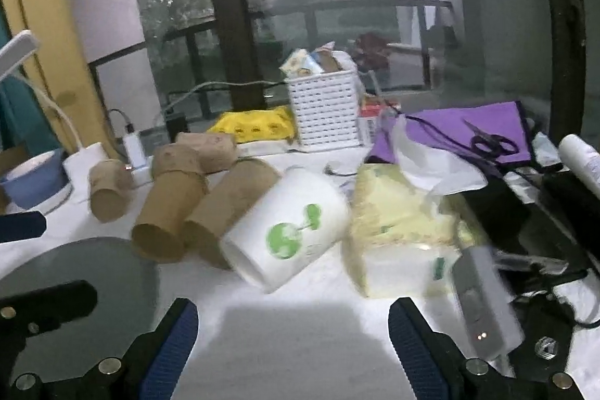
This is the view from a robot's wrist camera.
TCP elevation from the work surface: 6.9cm
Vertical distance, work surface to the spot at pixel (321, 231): 3.5cm
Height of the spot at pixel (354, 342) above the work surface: 0.0cm
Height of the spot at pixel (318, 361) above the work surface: 0.0cm
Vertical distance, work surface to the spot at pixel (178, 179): 5.8cm
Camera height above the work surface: 16.6cm
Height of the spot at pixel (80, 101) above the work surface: 17.4cm
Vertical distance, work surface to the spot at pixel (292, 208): 5.5cm
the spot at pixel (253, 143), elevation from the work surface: 2.0cm
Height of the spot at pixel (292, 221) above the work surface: 5.0cm
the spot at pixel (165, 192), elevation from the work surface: 5.4cm
